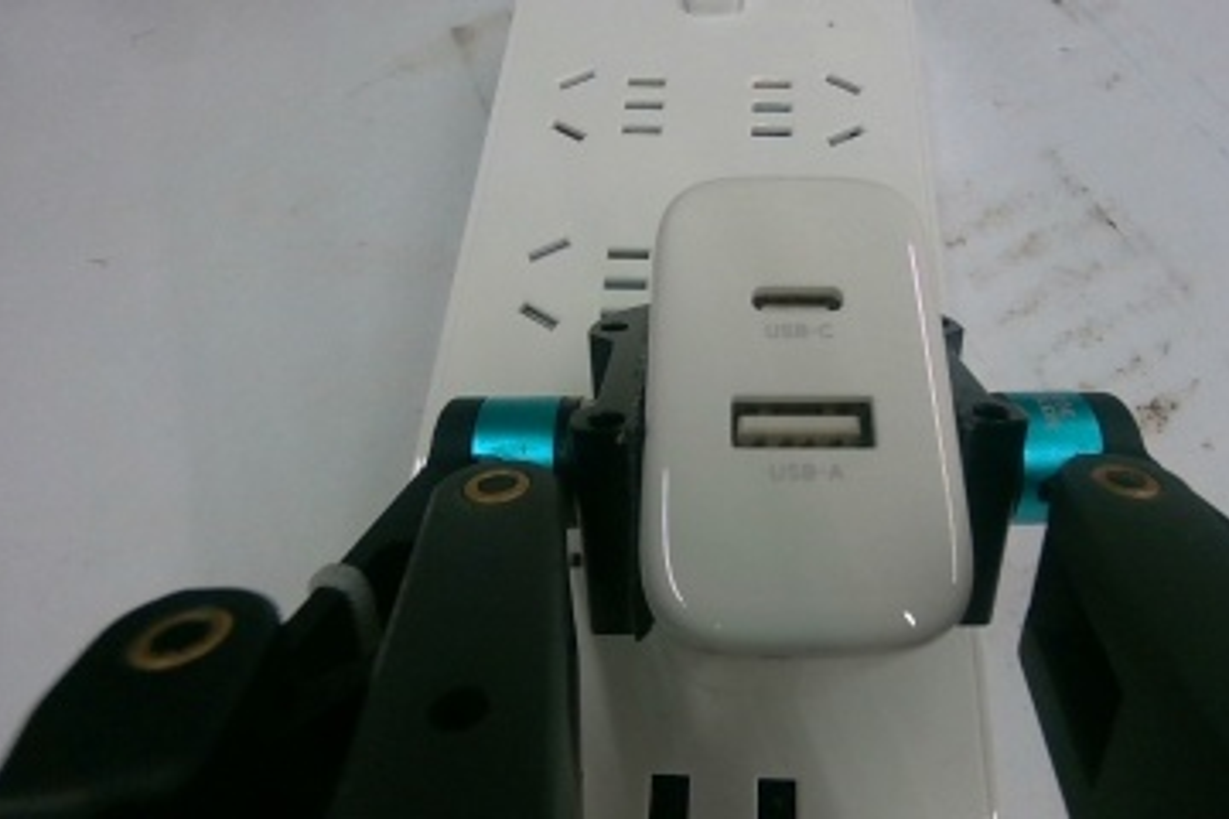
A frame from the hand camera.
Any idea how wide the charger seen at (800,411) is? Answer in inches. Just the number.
1.3
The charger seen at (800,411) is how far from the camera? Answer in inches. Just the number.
3.3
